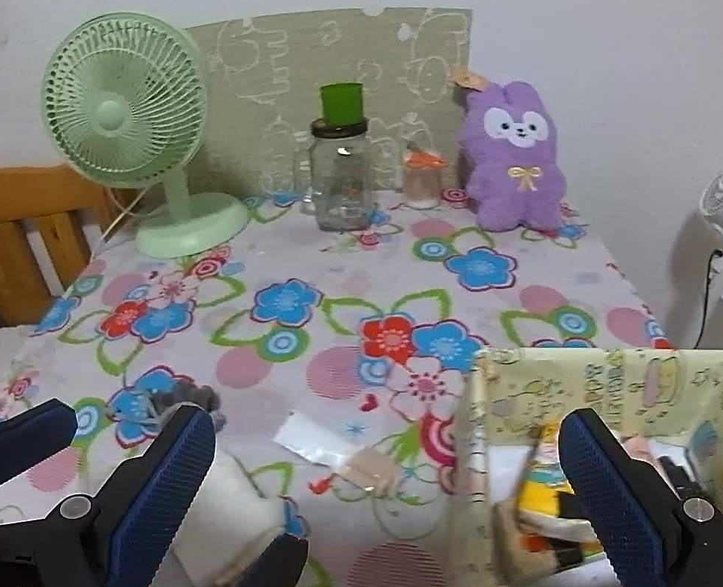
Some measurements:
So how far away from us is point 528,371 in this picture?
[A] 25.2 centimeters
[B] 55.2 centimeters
[A]

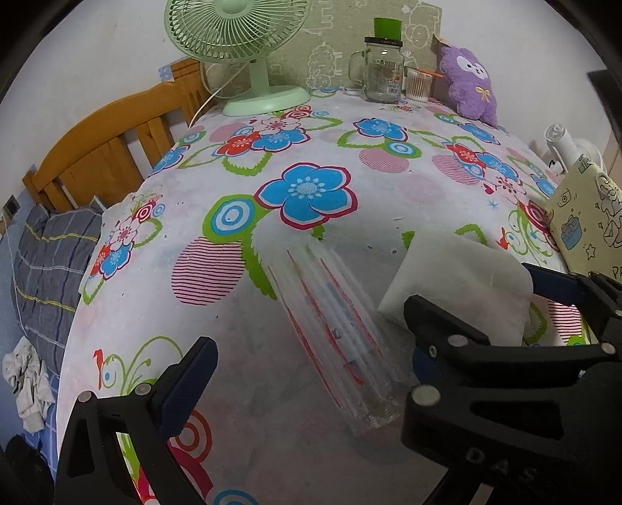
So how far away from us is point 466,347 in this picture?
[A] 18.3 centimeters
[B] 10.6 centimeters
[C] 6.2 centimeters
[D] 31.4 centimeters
[C]

